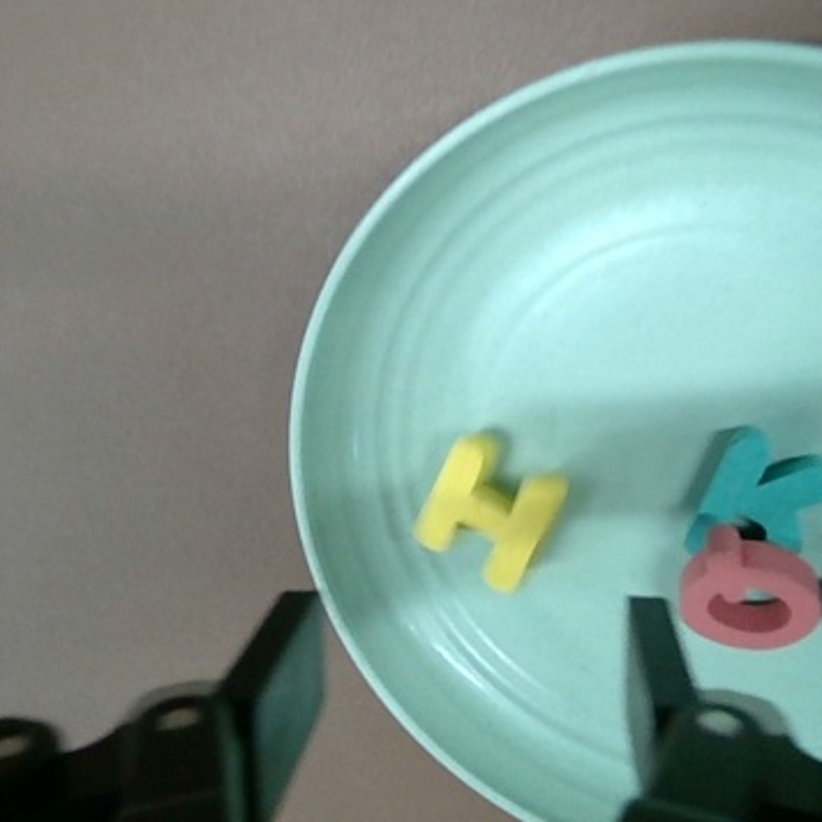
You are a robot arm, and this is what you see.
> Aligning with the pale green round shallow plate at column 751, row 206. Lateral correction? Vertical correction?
right: 5.9 cm, then up: 8.6 cm
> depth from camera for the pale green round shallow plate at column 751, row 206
approx. 19.7 cm
